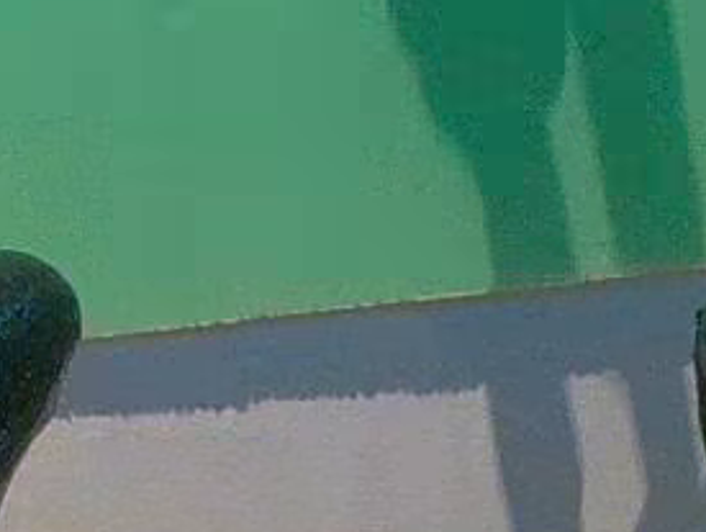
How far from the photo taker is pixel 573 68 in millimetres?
263

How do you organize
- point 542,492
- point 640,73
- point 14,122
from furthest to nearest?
point 542,492
point 640,73
point 14,122

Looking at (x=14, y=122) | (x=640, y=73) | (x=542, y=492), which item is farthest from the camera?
(x=542, y=492)

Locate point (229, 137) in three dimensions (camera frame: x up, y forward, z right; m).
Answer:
(0.030, 0.245, -0.029)

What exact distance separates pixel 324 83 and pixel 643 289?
0.406 feet

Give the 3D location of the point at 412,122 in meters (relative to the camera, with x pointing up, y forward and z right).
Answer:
(0.036, 0.258, 0.014)

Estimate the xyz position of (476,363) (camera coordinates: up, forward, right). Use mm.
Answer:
(-28, 311, 36)

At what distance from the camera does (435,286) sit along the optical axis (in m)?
0.285

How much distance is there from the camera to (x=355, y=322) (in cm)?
28.8

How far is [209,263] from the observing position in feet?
0.854

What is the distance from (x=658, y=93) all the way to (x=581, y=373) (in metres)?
0.094

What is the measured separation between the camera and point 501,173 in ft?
0.893

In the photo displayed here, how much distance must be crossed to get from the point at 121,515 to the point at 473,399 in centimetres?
10.9

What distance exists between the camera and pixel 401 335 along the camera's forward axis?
0.970 ft

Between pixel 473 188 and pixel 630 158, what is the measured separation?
0.044m

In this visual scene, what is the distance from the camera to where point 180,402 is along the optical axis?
285 millimetres

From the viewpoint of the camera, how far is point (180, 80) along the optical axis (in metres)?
0.235

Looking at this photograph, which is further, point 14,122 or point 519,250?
point 519,250

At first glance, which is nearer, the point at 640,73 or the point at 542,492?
the point at 640,73

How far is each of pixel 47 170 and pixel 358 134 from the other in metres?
0.075

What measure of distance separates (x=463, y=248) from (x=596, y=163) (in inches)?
1.65

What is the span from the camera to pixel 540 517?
35.5cm

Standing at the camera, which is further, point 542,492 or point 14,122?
point 542,492
